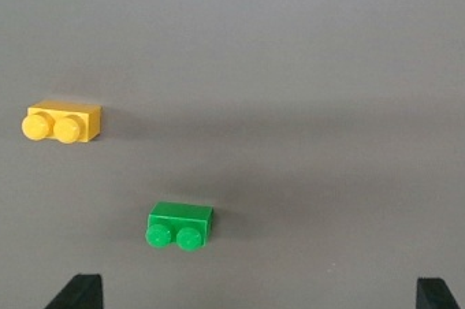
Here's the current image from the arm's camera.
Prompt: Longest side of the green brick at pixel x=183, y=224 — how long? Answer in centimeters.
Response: My estimate is 6.5 cm.

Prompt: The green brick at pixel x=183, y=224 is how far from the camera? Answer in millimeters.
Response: It's 563 mm away.

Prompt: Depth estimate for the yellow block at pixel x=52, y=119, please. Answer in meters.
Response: 0.536 m.

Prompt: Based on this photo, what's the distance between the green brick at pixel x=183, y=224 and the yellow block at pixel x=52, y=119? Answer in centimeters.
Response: My estimate is 17.3 cm.

